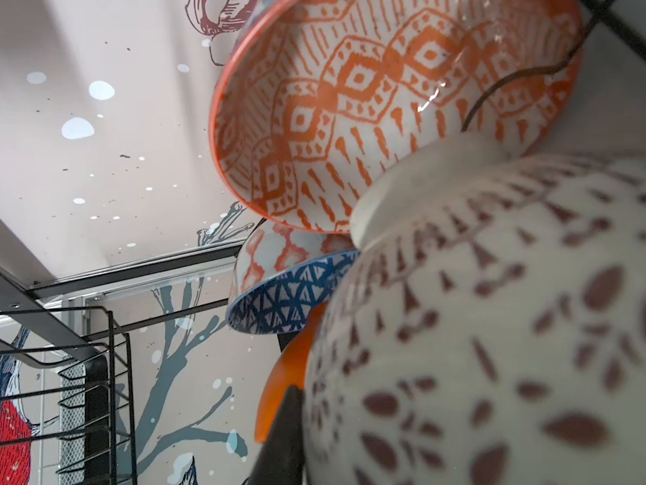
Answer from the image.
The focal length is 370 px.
1. tcp to the orange-red patterned bowl at pixel 371,88 along the approach axis, how far
1) 0.105 meters
2) 0.052 meters
1)
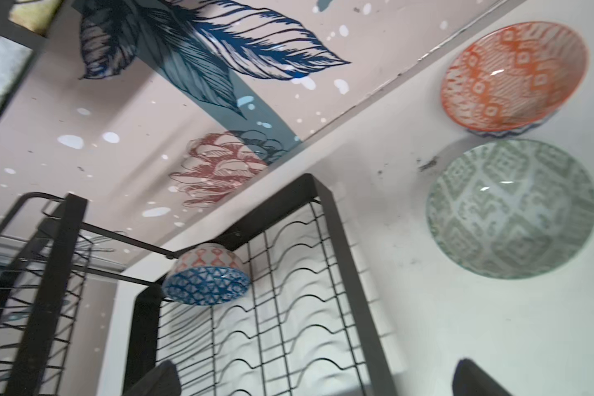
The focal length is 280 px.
2. tcp to the dark-blue geometric bowl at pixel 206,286 along the approach axis, how far
1) 0.723 meters
2) 0.420 meters
3) 1.246 meters
4) 0.244 meters
4)
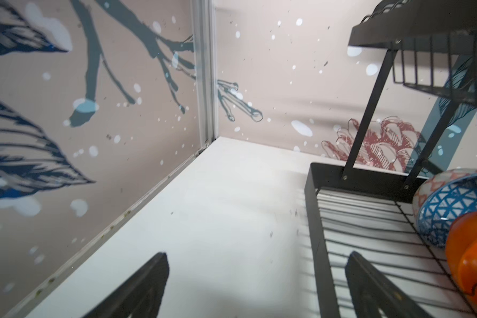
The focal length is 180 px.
3. tcp to the geometric bowl at pixel 458,202 along the approach axis, how far
1) 0.062 meters
2) 0.114 meters
2)
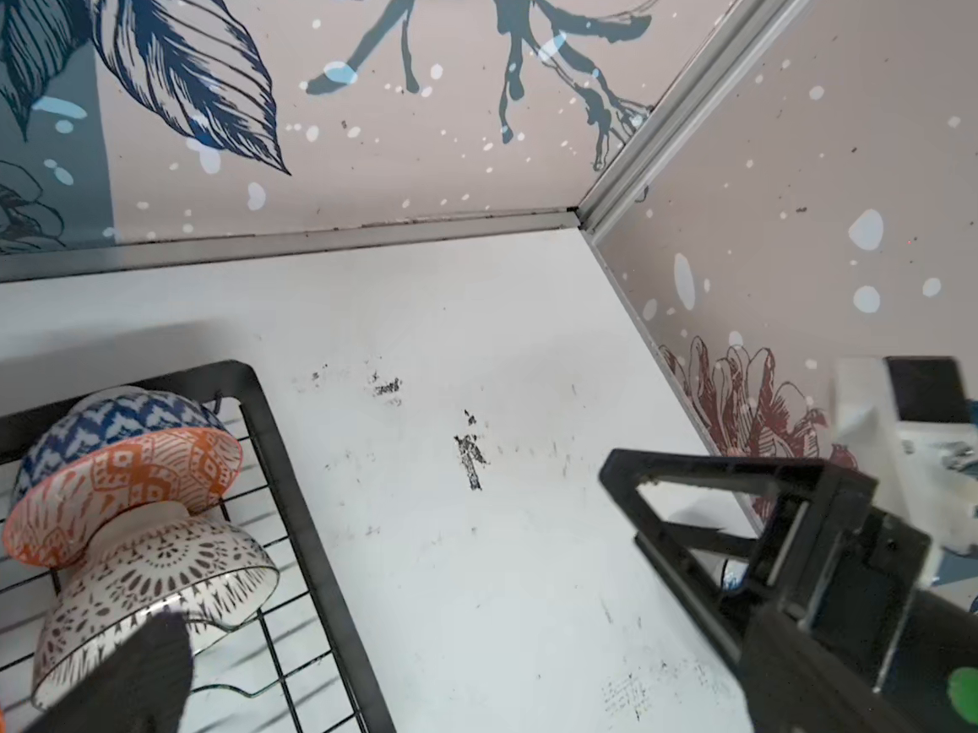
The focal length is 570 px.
4. tcp to the dish rack at pixel 300,516 along the approach axis, how far
1) 0.201 meters
2) 0.131 meters
3) 0.307 meters
1)
